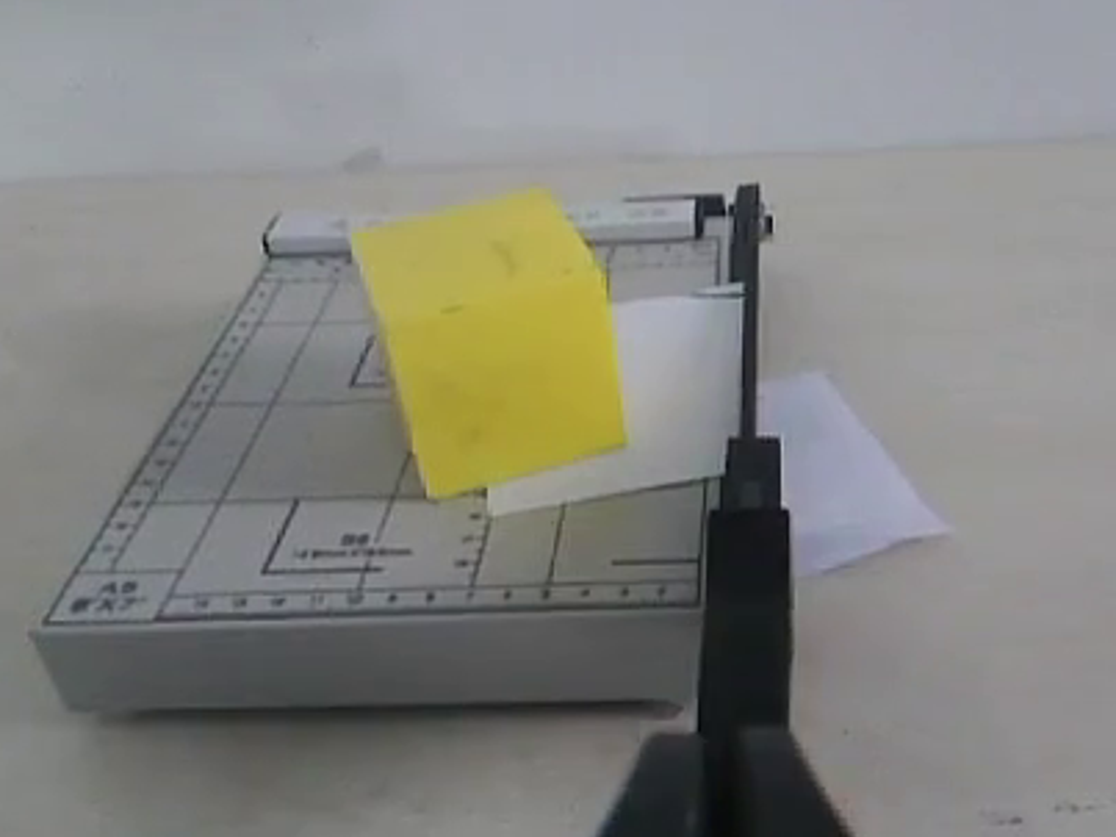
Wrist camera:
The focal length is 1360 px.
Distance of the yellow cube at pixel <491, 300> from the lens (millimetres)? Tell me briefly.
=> The yellow cube at pixel <491, 300> has a depth from the camera of 362 millimetres.
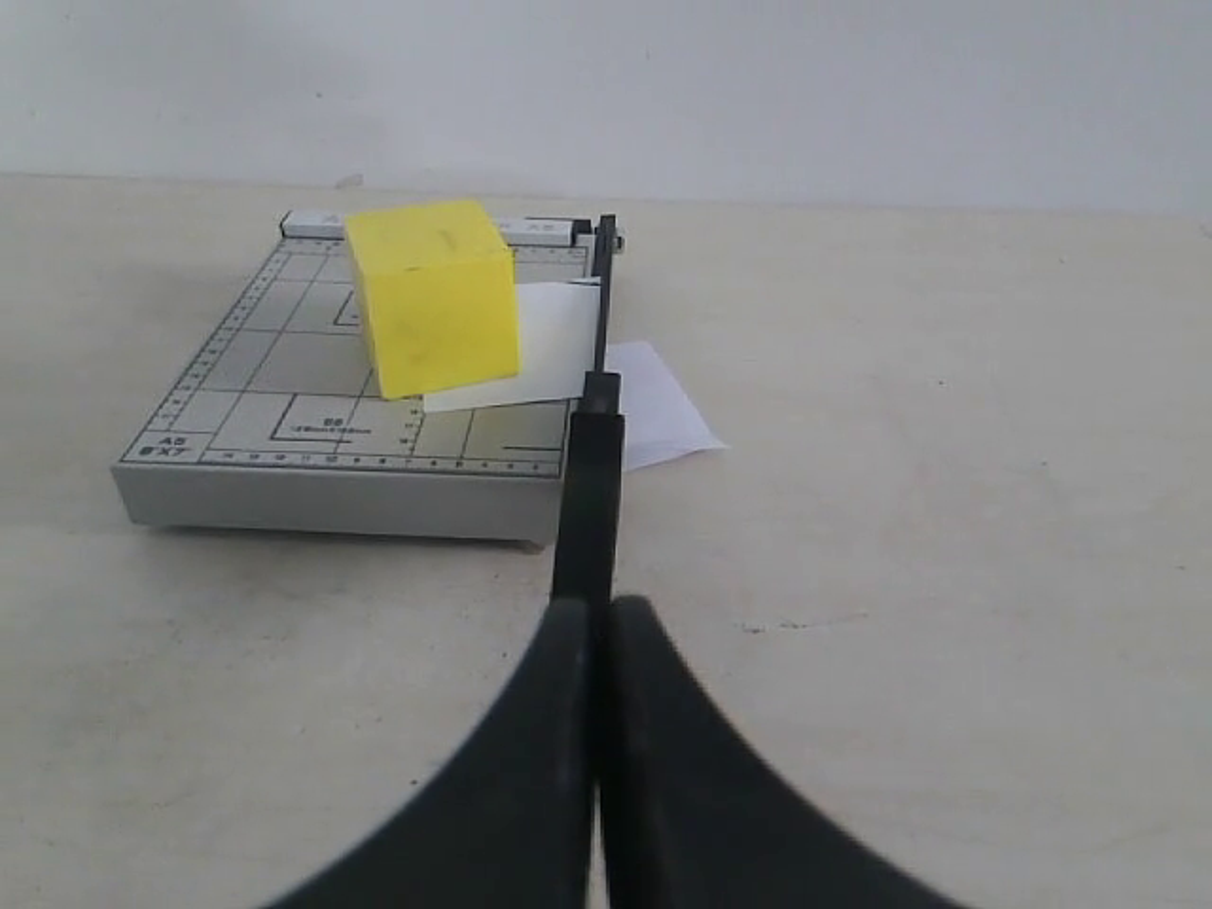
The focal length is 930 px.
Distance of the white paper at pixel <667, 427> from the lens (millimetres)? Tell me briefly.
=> The white paper at pixel <667, 427> has a depth from the camera of 454 millimetres.
